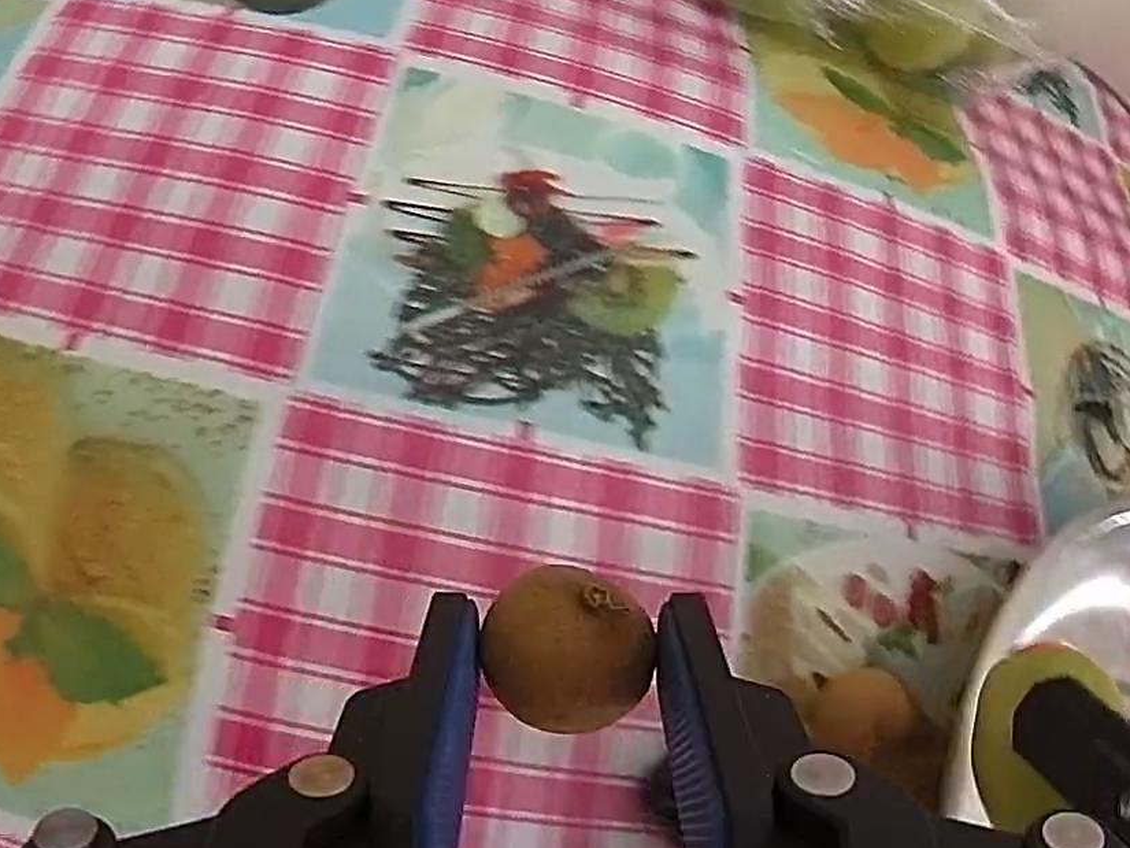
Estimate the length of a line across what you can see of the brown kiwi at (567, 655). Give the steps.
Actual size ~ 2.4 cm
Edge pixels: (567, 566), (567, 733)
Apparent size = 733 - 566 = 167 px
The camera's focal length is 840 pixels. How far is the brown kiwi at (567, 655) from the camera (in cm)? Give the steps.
Distance = focal length * actual size / apparent size = 840 * 2.4 / 167 = 12.1 cm
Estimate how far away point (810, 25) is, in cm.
31.2
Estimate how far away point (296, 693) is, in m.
0.178
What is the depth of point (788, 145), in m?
0.291
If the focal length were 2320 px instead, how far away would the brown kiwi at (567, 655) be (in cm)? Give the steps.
Distance = focal length * actual size / apparent size = 2320 * 2.4 / 167 = 33.3 cm
